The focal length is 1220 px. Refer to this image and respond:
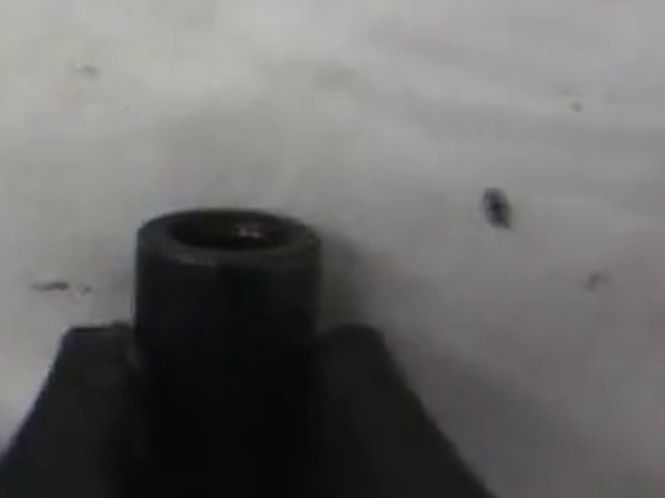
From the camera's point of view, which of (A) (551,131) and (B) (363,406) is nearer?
(B) (363,406)

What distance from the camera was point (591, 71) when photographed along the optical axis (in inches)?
5.01

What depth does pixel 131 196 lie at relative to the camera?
0.131m

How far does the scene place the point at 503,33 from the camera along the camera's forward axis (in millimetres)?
127

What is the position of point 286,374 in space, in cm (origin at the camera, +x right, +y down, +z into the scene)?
(-0.4, 1.1, 11.2)

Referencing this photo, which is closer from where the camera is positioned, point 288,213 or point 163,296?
point 163,296

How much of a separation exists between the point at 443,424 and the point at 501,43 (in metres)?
0.041

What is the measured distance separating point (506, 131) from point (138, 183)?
1.54 inches

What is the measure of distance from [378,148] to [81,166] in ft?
0.105

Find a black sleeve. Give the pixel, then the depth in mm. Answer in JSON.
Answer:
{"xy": [226, 289], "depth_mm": 108}

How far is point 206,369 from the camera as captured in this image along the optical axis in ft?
0.360

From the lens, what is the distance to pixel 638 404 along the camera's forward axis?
0.135m

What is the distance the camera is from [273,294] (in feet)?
0.360

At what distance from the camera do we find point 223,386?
0.110 meters

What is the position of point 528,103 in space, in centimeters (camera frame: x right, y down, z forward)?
(2.0, -1.5, 12.8)

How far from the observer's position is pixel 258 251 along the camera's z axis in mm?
113

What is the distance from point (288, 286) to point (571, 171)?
0.119 feet
